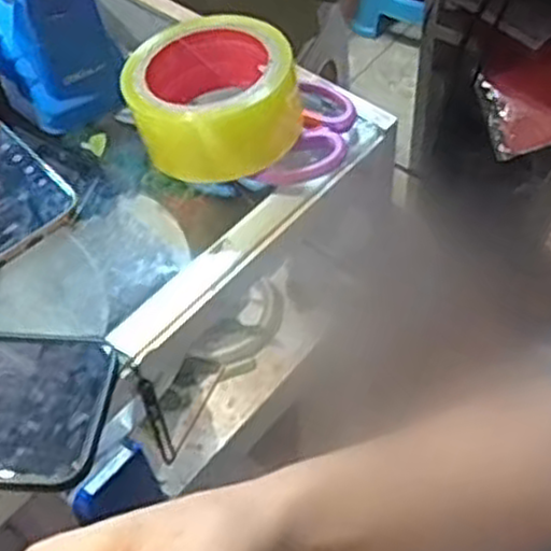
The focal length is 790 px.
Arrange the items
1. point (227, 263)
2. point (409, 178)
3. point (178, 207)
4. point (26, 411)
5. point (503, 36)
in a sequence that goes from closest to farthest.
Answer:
1. point (26, 411)
2. point (227, 263)
3. point (178, 207)
4. point (503, 36)
5. point (409, 178)

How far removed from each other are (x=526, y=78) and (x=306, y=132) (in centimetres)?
45.4

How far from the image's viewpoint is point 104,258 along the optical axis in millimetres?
533

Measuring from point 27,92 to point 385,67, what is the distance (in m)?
1.339

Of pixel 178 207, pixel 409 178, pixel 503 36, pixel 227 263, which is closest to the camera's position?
pixel 227 263

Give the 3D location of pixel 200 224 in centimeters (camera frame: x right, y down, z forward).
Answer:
(-5.3, -3.8, 58.5)

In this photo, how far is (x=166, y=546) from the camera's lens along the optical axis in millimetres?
278

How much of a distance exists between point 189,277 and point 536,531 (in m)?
0.223

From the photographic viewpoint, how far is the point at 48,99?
0.518 meters

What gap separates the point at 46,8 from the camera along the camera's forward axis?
18.79 inches

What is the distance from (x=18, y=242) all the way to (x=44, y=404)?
0.108 m

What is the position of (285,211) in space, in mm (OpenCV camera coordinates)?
(7, -40, 490)

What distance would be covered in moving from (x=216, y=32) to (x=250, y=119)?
6.9 cm

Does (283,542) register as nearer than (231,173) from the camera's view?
Yes

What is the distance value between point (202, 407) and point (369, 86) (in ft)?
4.153

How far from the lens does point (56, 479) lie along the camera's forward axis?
0.386 metres

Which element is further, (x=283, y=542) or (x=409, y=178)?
(x=409, y=178)

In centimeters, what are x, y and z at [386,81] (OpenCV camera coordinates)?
(24.5, -42.9, 170.5)

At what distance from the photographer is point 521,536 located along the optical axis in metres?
0.354

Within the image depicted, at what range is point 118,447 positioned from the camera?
49.1 centimetres

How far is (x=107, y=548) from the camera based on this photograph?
0.917 feet

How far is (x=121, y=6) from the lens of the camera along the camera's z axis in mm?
647

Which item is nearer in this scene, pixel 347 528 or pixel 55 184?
pixel 347 528
